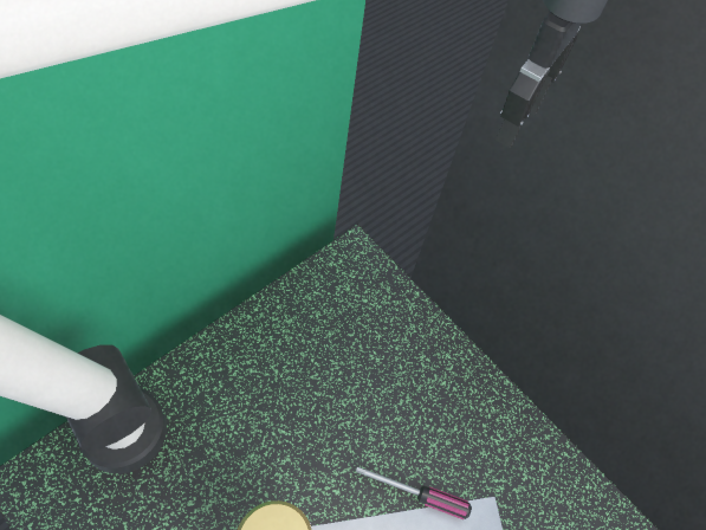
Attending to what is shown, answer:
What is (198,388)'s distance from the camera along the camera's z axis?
0.816m

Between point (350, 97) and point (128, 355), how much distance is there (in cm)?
44.5

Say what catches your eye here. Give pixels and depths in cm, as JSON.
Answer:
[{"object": "screwdriver", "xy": [428, 496], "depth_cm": 75.8}]

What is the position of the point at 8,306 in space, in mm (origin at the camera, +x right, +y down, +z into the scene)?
(-329, 40, 653)

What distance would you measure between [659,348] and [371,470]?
461mm

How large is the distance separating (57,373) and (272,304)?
35.9 centimetres

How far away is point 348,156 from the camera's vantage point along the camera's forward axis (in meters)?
2.141

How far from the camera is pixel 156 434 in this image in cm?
75.1

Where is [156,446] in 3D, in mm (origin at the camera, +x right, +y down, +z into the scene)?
(-218, 201, 756)

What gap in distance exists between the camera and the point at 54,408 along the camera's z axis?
582 millimetres

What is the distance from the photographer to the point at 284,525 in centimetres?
64.4

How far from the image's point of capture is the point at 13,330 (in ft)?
1.626

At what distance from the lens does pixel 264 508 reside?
25.62 inches

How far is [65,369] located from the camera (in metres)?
0.559

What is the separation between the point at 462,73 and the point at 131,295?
188.7 centimetres
